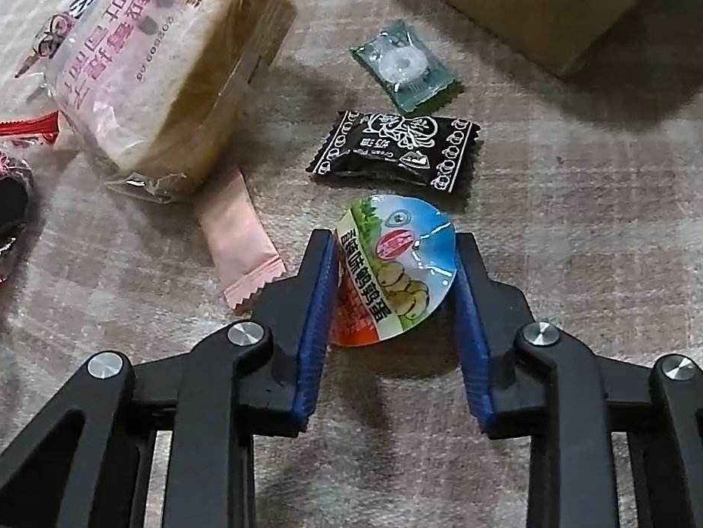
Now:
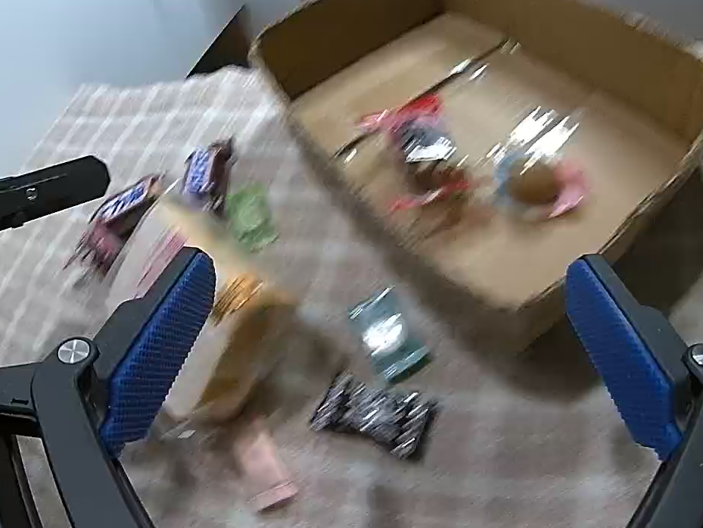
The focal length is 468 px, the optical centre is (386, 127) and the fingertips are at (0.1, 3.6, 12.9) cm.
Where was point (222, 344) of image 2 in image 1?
[198, 41]
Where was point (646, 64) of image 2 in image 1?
out of view
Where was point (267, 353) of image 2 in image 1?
[254, 66]
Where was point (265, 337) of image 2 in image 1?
[255, 37]
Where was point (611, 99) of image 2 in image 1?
out of view
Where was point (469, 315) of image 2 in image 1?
[500, 36]
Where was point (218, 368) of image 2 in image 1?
[191, 77]
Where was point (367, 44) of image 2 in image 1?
out of view
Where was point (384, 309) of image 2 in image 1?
[397, 39]
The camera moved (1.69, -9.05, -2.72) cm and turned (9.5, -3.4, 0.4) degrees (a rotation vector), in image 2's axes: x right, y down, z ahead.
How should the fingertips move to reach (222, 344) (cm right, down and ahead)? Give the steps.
Match in image 1: (198, 41)
Lens distortion: too large to triangulate
Depth ≈ 16.2 cm
Right of the camera ≈ -6.5 cm
Down from the camera ≈ 8.6 cm
From the fingertips = (right, down, depth) − fingertips = (-6.5, 8.6, 16.2) − (0.1, 3.6, 12.9) = (-6.6, 5.0, 3.3) cm
Would the fingertips close on that exact spot? no
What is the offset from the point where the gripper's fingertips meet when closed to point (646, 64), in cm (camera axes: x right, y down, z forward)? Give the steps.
Match in image 1: out of view, so can't triangulate
Depth ≈ 22.7 cm
Right of the camera ≈ 14.3 cm
Down from the camera ≈ -3.5 cm
From the fingertips = (right, down, depth) − fingertips = (14.3, -3.5, 22.7) − (0.1, 3.6, 12.9) = (14.2, -7.1, 9.8) cm
Would the fingertips close on that exact spot? no
